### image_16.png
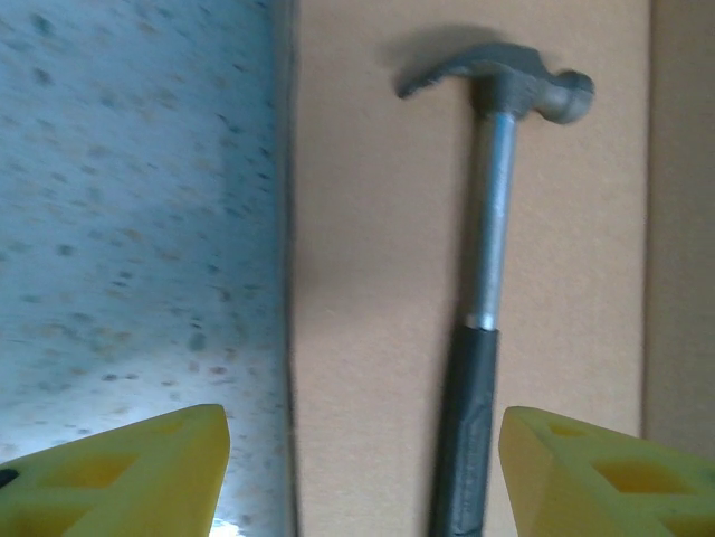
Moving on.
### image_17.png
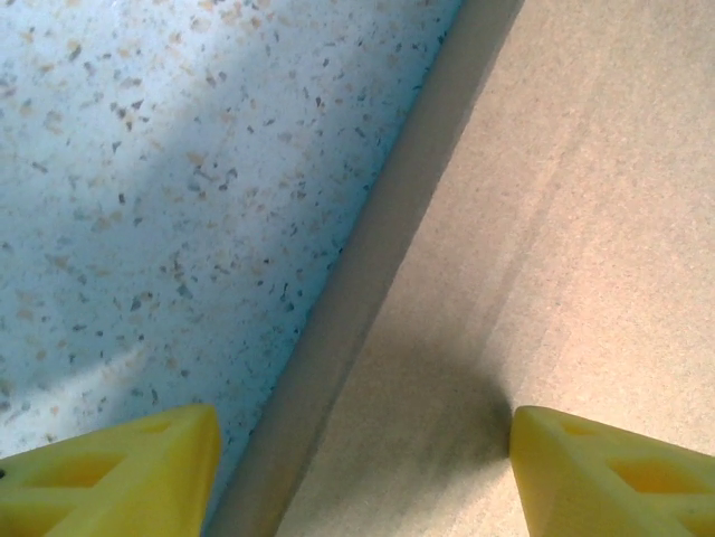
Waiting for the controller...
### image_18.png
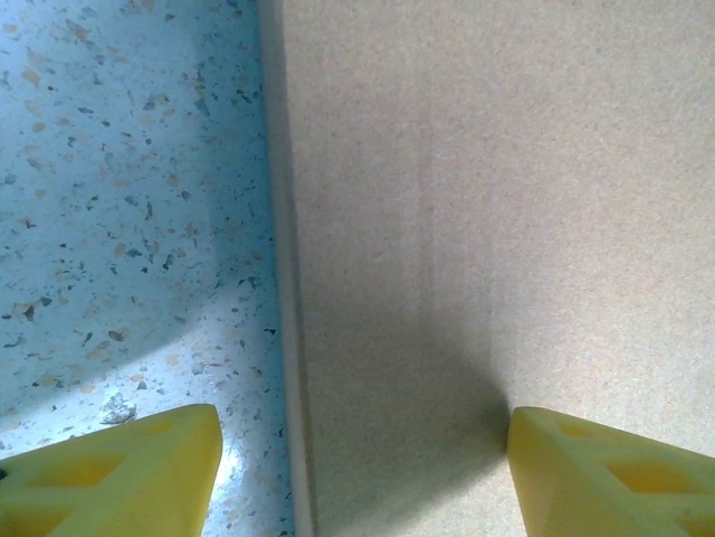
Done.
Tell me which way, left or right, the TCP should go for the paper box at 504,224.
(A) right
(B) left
(A)

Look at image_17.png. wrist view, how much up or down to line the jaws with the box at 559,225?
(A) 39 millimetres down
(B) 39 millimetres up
(B)

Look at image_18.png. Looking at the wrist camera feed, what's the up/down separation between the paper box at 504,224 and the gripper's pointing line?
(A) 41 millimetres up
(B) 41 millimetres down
(A)

